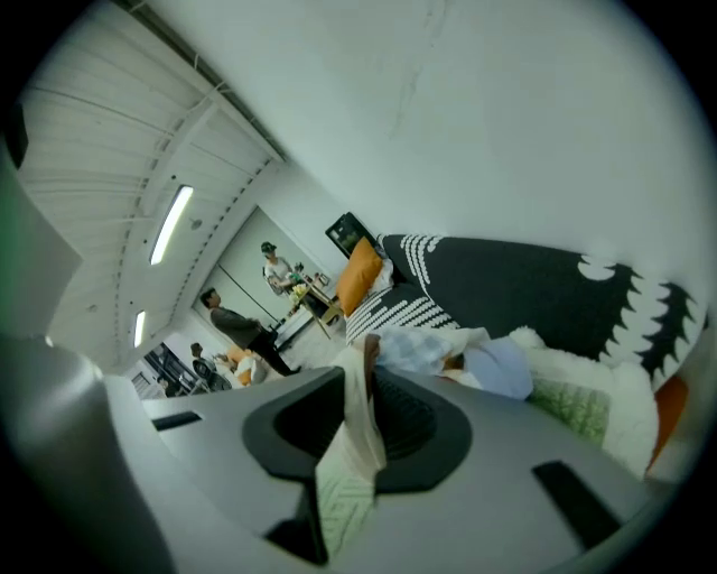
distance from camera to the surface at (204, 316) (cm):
287
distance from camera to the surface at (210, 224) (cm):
216
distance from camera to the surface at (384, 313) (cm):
82
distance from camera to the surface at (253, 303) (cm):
301
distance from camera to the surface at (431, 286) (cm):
50
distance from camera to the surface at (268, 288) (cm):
297
